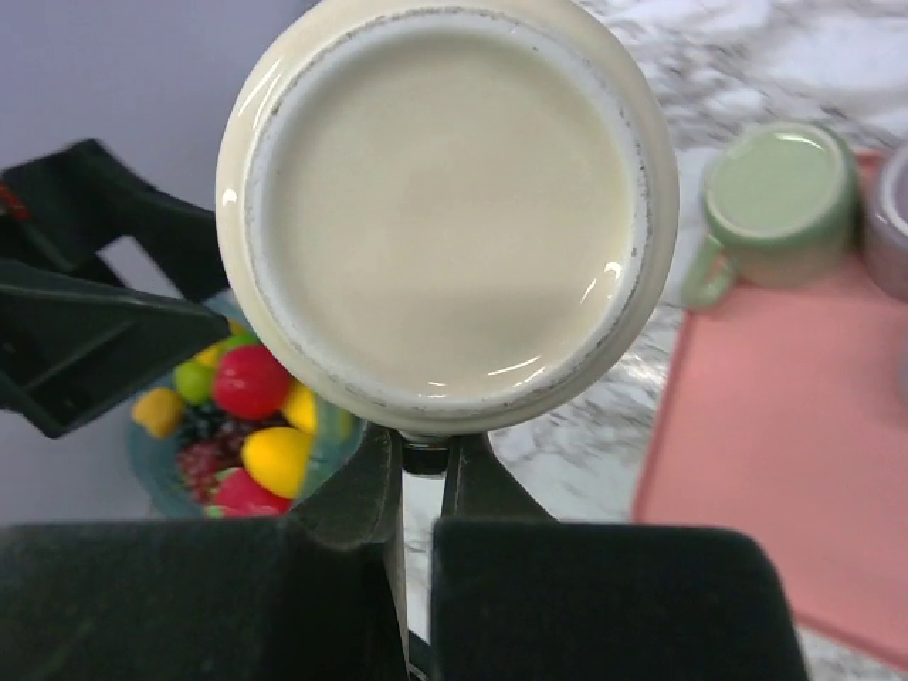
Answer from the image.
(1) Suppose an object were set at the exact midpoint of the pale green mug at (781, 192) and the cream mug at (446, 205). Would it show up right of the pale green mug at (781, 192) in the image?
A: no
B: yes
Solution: A
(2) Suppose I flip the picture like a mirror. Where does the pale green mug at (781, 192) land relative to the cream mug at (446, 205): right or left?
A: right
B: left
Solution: B
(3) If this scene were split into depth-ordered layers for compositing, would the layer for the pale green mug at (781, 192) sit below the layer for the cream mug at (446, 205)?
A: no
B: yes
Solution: B
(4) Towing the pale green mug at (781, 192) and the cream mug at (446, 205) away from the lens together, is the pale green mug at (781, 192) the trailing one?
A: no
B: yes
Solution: A
